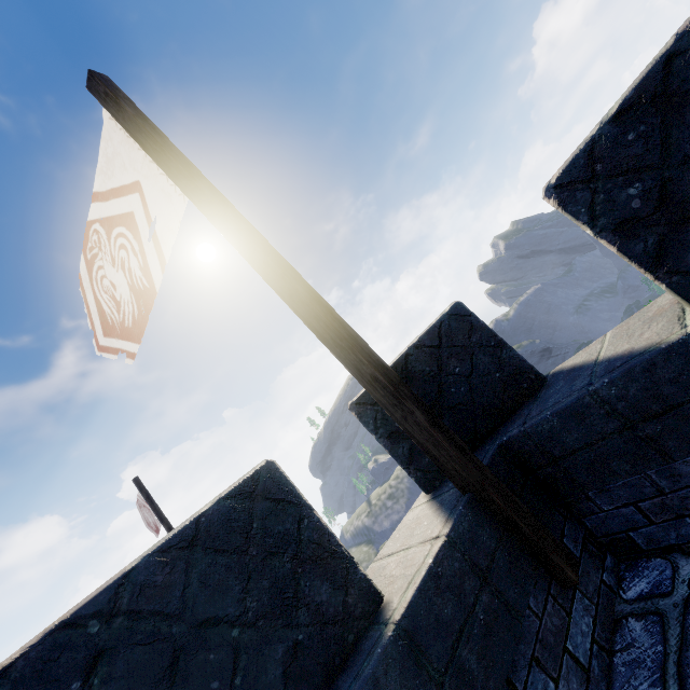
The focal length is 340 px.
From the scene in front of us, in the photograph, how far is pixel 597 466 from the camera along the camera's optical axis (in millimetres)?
2100

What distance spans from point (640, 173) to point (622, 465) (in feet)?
5.19

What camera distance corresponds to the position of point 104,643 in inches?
53.2

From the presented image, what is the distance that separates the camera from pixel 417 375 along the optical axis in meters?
2.96

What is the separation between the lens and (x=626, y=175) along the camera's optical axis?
1.73 m

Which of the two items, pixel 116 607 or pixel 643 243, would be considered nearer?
pixel 116 607

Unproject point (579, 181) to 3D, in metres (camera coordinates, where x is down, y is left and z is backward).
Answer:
(-0.88, -1.26, -1.86)

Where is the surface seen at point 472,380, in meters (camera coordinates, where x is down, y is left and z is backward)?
(0.29, -1.06, -2.87)

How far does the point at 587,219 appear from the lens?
190cm

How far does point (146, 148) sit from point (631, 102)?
3.41 m

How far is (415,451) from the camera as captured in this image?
9.39ft

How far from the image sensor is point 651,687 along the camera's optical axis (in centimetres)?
159

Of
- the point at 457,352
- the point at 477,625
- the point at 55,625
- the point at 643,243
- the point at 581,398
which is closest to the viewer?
the point at 55,625

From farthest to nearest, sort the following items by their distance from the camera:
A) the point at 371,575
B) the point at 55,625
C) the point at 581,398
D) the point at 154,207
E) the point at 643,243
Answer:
the point at 154,207
the point at 371,575
the point at 581,398
the point at 643,243
the point at 55,625

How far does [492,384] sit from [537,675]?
176cm

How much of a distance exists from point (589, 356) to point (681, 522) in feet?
3.50

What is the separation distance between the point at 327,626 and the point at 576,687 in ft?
4.10

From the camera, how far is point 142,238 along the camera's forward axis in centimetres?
348

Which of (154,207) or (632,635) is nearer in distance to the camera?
(632,635)

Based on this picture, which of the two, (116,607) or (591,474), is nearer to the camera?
(116,607)

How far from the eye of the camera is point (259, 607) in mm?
1604

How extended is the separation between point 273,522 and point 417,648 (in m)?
0.87

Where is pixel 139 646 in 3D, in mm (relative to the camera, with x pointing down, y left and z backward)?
(1207, 823, -1382)
